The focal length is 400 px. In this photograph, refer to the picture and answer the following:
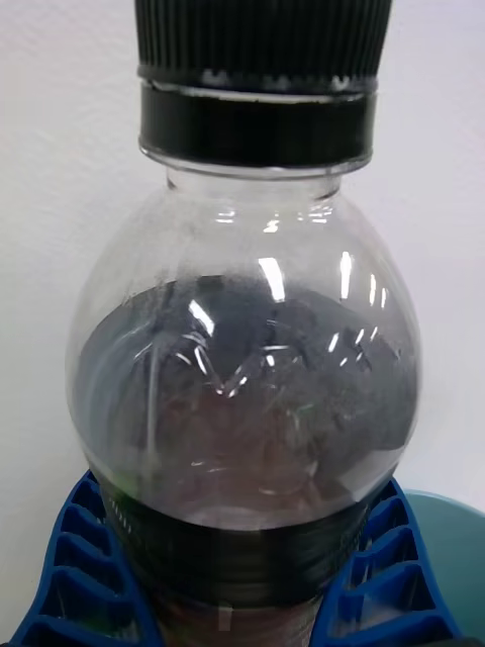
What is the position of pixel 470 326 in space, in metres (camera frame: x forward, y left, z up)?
(0.299, -0.174, 0.000)

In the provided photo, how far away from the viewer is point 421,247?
24.8cm

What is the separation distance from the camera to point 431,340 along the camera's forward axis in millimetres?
285

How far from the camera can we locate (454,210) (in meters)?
0.25

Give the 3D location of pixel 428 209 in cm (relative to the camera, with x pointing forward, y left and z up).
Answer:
(24.0, -11.4, 7.0)

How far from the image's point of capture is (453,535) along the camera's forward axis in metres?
0.31

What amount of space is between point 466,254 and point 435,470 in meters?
0.20

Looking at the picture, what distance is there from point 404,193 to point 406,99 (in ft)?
0.16

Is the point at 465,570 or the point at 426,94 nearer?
the point at 426,94

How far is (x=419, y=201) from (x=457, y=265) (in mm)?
63

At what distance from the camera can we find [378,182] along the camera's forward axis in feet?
0.73

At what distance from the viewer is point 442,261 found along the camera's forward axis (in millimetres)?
261

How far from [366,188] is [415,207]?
3.5 cm

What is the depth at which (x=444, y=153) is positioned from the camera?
0.753 feet

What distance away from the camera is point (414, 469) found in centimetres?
33.9

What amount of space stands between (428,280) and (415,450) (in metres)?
0.15

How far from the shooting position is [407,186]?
0.23 meters

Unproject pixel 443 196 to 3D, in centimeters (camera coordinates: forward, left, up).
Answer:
(24.1, -12.3, 7.9)

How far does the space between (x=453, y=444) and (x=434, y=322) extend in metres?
0.13
